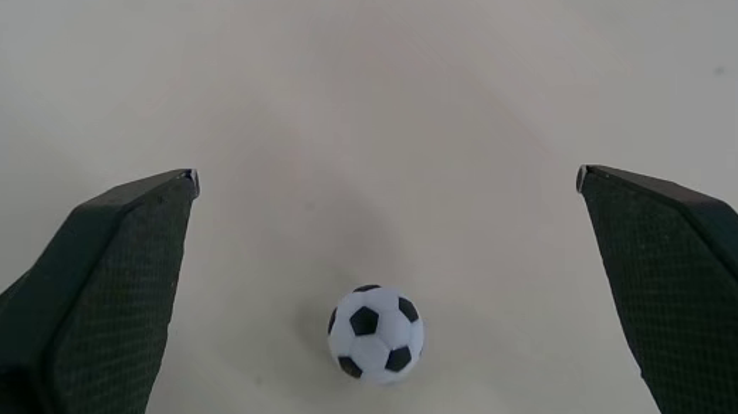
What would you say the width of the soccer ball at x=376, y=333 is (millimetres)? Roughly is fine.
That'd be about 22 millimeters.
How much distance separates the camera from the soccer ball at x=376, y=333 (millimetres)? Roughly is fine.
Estimated at 130 millimeters.
